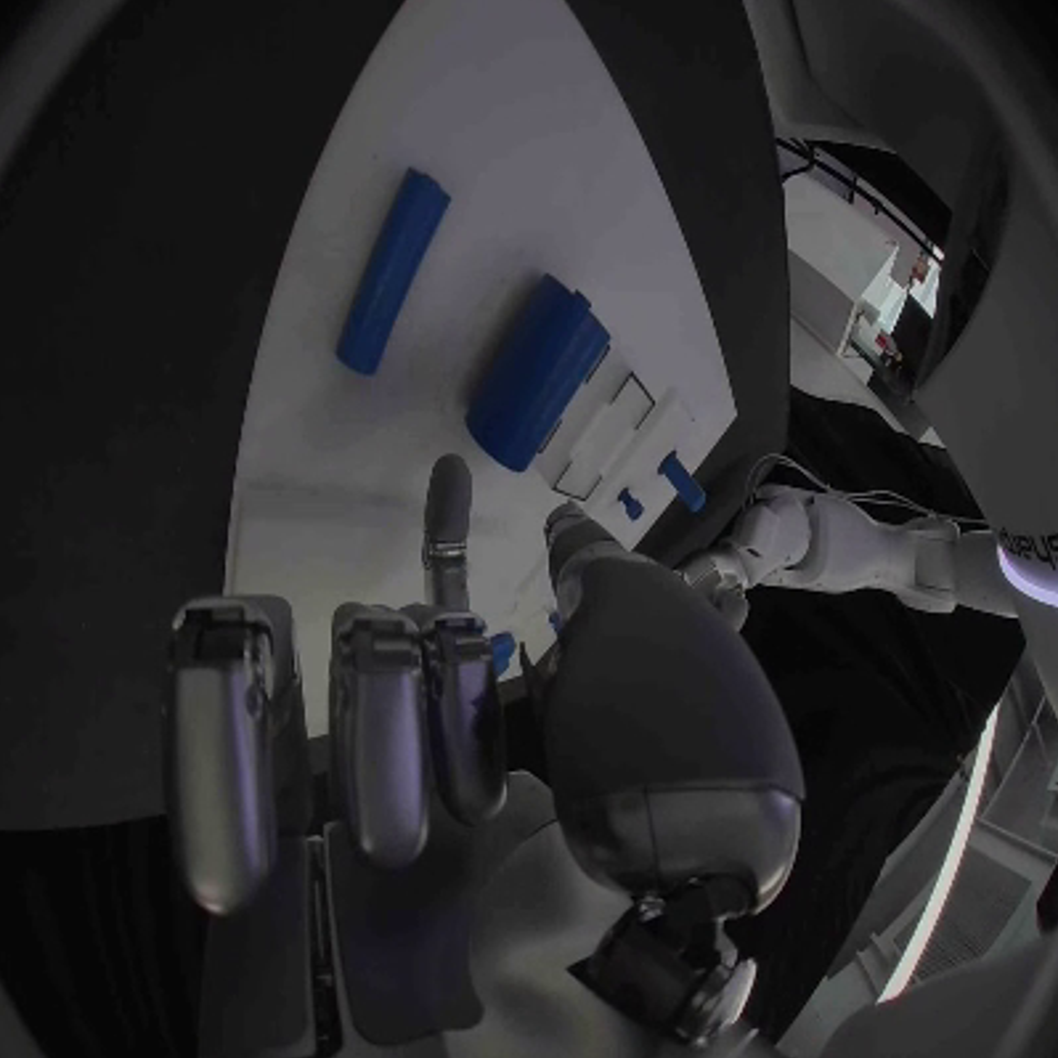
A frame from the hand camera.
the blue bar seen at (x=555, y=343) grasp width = 3.1 centimeters
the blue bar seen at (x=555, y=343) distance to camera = 11.9 centimeters
